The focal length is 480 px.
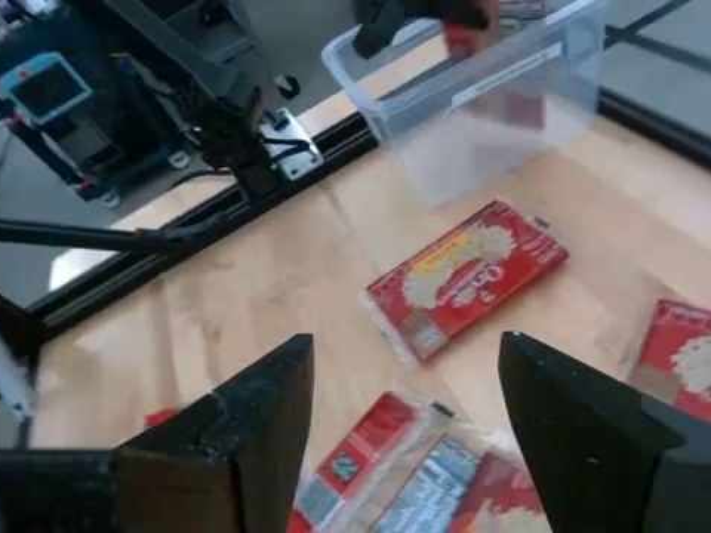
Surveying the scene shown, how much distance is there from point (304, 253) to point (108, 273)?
0.928ft

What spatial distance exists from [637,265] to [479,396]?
6.72 inches

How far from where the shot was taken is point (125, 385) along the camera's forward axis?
516 millimetres

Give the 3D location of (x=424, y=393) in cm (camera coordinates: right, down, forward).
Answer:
(5.6, 10.2, 38.5)

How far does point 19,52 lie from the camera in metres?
2.069

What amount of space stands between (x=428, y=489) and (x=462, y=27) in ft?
1.288

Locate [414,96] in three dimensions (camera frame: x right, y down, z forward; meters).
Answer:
(0.050, -0.144, 0.407)

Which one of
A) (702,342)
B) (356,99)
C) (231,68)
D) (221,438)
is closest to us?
(221,438)

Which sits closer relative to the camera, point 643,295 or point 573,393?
point 573,393

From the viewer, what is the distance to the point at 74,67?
7.154ft

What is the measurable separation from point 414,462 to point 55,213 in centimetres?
290.6

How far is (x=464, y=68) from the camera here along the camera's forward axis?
1.321 feet

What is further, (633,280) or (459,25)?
(459,25)

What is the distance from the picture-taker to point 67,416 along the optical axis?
51.7cm

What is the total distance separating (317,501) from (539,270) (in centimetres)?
25.7

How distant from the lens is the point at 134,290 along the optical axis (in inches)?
24.41

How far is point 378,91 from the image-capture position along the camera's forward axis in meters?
0.534

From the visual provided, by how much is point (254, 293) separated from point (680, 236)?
0.412 metres

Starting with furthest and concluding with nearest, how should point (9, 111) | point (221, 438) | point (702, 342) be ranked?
point (9, 111)
point (702, 342)
point (221, 438)

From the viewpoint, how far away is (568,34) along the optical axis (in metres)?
0.417

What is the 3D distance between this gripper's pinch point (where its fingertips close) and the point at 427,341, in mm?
300

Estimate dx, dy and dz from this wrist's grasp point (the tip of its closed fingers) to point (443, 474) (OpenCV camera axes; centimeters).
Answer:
(5.1, 12.7, 22.3)

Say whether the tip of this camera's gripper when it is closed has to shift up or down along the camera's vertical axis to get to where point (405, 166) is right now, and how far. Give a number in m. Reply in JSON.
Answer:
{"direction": "up", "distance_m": 0.116}

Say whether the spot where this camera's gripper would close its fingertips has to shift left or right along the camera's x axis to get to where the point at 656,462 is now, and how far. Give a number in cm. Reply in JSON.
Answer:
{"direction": "right", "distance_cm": 2.5}

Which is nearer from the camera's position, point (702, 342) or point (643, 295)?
point (702, 342)

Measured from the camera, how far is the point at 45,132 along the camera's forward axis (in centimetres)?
234.6

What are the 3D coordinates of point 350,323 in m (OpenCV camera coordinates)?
(-0.005, 0.055, 0.459)
